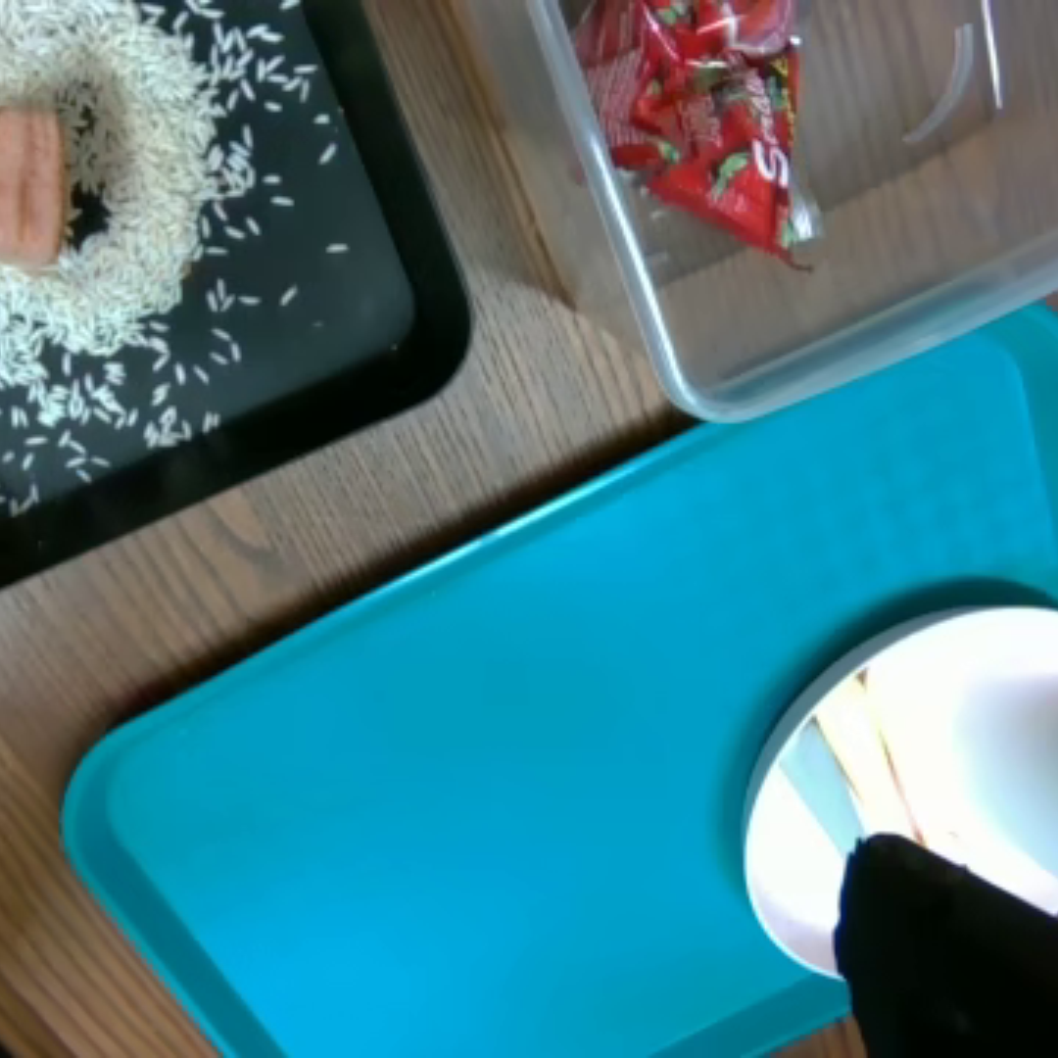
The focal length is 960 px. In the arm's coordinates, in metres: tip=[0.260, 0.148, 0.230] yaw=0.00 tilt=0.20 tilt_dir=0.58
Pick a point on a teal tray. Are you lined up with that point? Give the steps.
Teal tray: pixel (404, 839)
Spot straight below the gripper: (268, 394)
Offset right in the image: about 0.048 m
Offset up in the image: about -0.182 m
Image right, in the arm's axes = (cos(yaw), sin(yaw)) = (cos(0.00), sin(0.00)) = (1.000, 0.000)
Image up, in the arm's axes = (-sin(yaw), cos(yaw)) = (0.000, 1.000)
Move = offset right * image right + offset up * image up = 0.048 * (1.000, 0.000) + (-0.182) * (0.000, 1.000) = (0.048, -0.182) m
Goal = tip + move = (0.260, 0.148) + (0.048, -0.182) = (0.308, -0.034) m
Distance to move = sqrt(0.048^2 + (-0.182)^2) = 0.188 m
Lined up (within 0.02 m)? 0.188 >= 0.02, so no
